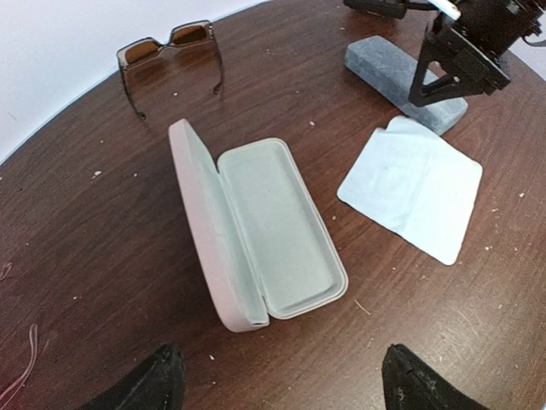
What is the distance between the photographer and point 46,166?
293 millimetres

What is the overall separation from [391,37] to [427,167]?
26.0cm

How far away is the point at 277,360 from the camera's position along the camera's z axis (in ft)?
0.685

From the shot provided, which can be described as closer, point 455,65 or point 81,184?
point 455,65

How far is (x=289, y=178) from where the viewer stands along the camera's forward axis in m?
0.267

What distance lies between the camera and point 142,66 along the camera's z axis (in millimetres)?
358

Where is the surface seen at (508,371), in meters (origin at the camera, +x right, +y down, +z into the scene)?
(0.221, 0.153, 0.189)

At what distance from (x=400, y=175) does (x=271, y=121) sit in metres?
0.149

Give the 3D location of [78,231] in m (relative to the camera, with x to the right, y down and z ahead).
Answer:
(-0.217, 0.020, 0.256)

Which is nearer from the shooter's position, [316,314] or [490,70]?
[490,70]

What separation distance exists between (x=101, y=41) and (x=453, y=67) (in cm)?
46.1

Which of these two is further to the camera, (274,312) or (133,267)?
(133,267)

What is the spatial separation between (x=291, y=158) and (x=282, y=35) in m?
0.245

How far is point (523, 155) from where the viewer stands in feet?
0.946

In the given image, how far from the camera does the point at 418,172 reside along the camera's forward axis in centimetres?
27.6

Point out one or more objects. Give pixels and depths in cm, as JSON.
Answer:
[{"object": "open pink case", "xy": [255, 231], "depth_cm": 24.9}]

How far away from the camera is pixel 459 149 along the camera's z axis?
0.951 ft

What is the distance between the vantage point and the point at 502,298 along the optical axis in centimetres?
21.9
